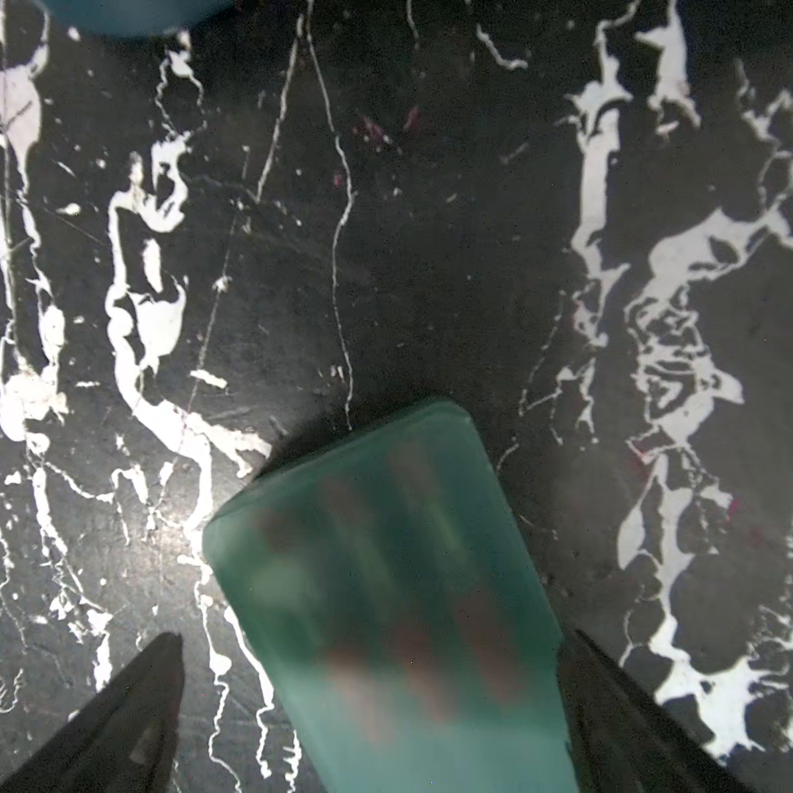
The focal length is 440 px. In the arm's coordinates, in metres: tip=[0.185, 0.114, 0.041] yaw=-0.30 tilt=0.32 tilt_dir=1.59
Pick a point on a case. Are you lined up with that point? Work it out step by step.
Case: pixel (388, 583)
Going straight down, the gripper lands at: (378, 632)
Offset right in the image: about 0.002 m
Offset up in the image: about 0.011 m
Image right, in the arm's axes = (cos(yaw), sin(yaw)) = (cos(-0.30), sin(-0.30)) = (0.955, -0.296)
Image up, in the arm's axes = (-sin(yaw), cos(yaw)) = (0.296, 0.955)
Move = offset right * image right + offset up * image up = 0.002 * (0.955, -0.296) + 0.011 * (0.296, 0.955) = (0.005, 0.010) m
New position = tip + move = (0.185, 0.114) + (0.005, 0.010) = (0.190, 0.124) m
Distance to move = sqrt(0.005^2 + 0.010^2) = 0.011 m
Lined up (within 0.02 m)? 0.011 < 0.02, so yes
